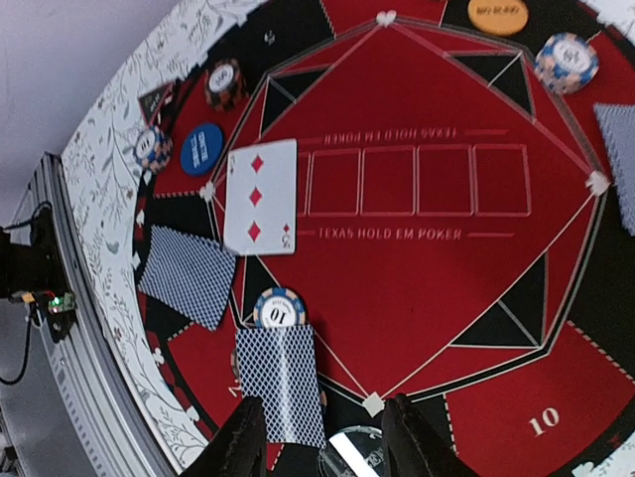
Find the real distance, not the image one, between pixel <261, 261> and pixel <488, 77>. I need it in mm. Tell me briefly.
Pixel <261, 261> and pixel <488, 77> sit about 210 mm from each other.
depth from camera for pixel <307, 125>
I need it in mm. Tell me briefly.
The camera depth at pixel <307, 125> is 244 mm.
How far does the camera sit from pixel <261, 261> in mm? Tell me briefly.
The camera's distance to pixel <261, 261> comes out to 241 mm.
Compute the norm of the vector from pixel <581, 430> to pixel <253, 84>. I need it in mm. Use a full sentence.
Measured in 3D, the distance from pixel <581, 430> to pixel <253, 84> is 360 mm.
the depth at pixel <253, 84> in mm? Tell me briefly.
Pixel <253, 84> sits 271 mm from the camera.
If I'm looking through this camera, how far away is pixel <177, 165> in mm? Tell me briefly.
The camera sees pixel <177, 165> at a depth of 289 mm.
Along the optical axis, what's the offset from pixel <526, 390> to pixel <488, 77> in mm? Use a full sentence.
Behind pixel <526, 390>, at a greater camera distance, sits pixel <488, 77>, by 36 mm.
